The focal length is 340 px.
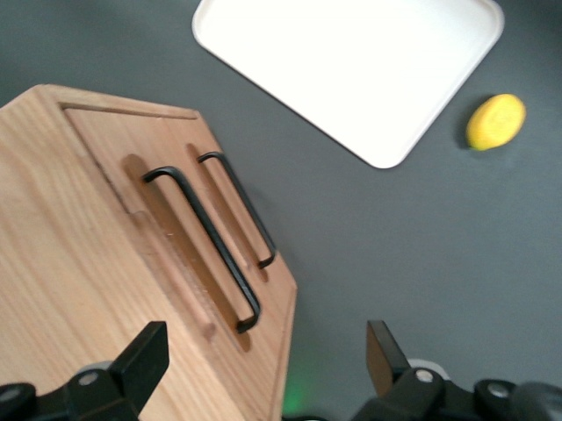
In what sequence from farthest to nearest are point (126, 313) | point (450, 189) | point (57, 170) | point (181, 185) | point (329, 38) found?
point (450, 189)
point (329, 38)
point (181, 185)
point (126, 313)
point (57, 170)

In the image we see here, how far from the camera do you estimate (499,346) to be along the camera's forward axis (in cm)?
59.0

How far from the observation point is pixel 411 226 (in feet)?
1.816

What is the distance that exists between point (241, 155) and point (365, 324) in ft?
1.215

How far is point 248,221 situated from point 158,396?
0.268 m

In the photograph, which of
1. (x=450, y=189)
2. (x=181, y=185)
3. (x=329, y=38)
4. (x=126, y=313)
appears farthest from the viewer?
(x=450, y=189)

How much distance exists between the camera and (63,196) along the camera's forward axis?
0.756 ft

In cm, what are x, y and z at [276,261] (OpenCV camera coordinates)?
(-1.4, 8.2, 54.8)

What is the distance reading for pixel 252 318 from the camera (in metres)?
0.313

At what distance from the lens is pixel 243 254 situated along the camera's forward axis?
0.426 metres

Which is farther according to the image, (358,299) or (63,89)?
(358,299)

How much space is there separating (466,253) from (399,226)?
0.121 meters

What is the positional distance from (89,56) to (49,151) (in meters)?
0.411

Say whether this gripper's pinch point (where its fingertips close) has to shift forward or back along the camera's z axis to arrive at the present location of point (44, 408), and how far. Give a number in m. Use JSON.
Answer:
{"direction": "back", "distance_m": 0.060}

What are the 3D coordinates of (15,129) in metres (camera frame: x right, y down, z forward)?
(-0.179, -0.054, 0.222)

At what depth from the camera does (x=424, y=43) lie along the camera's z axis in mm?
483

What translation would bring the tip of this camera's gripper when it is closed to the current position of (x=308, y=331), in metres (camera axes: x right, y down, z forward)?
(0.053, 0.168, 0.466)

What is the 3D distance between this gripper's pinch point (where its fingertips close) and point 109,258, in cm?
14.4

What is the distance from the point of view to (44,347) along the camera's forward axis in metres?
0.270

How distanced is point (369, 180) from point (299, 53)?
0.222 metres

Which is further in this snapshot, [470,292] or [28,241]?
[470,292]

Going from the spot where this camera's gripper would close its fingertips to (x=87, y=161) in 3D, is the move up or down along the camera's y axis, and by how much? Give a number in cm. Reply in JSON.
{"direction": "up", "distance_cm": 8.7}

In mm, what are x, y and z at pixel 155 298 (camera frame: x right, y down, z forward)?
(-93, 63, 242)

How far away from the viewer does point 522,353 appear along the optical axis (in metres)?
0.588

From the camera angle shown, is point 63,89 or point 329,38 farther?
point 329,38

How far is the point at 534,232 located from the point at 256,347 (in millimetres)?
482

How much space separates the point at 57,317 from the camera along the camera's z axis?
25.9 cm
